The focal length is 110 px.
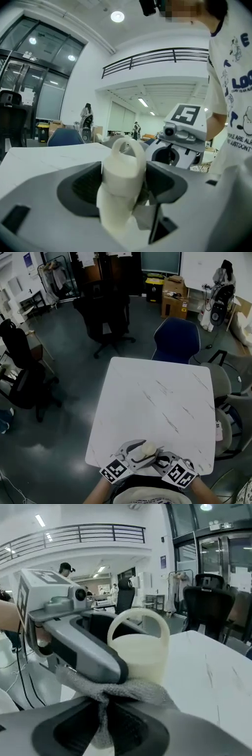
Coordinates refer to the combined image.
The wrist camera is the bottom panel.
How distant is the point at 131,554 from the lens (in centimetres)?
387.8

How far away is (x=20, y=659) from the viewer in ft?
4.863

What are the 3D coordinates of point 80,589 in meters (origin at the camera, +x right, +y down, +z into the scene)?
(-0.060, -0.057, 0.137)

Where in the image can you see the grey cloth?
[119, 691]

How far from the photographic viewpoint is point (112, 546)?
3.440m

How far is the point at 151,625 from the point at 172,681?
2941mm

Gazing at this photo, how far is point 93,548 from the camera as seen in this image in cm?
327.7

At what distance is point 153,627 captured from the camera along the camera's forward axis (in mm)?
3014

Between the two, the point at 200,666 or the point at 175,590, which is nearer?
the point at 200,666

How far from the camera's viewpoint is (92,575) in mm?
4687

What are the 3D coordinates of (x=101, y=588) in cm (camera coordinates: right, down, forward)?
(-110.3, -204.9, 501.8)

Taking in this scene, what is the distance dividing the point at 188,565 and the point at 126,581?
2.993 metres

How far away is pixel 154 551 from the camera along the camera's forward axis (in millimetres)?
3827

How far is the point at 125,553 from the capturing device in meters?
3.762

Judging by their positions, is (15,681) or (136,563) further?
(136,563)

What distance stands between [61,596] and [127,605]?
52.39 inches

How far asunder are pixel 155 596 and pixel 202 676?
4.223 meters

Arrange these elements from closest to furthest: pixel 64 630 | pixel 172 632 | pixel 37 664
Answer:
pixel 64 630 < pixel 37 664 < pixel 172 632
